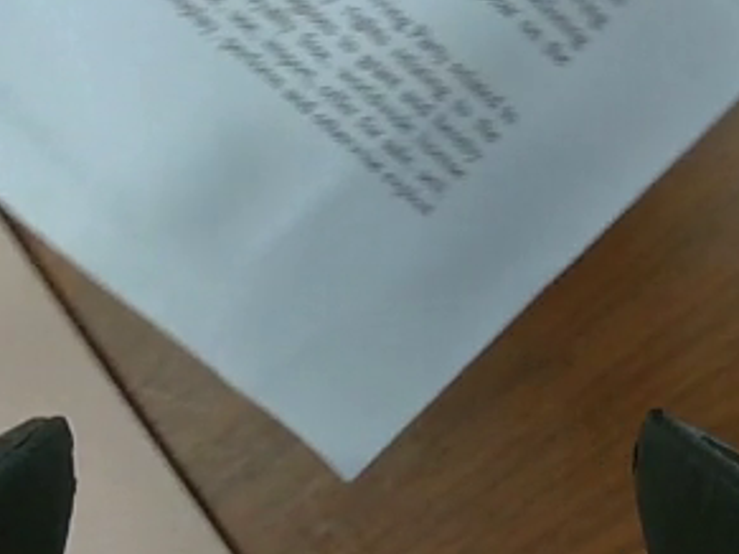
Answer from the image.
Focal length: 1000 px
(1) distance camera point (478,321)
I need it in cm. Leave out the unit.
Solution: 18.5
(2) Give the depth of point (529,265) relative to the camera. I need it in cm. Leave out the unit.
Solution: 18.1
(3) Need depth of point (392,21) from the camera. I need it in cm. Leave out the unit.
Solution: 16.9
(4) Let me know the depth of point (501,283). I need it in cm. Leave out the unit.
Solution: 18.2
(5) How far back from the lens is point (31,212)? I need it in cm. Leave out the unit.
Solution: 18.6
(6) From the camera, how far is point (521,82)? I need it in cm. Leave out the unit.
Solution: 17.1
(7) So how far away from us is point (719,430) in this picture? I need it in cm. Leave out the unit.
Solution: 18.9
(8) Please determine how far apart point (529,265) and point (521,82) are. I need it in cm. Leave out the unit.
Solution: 3.3
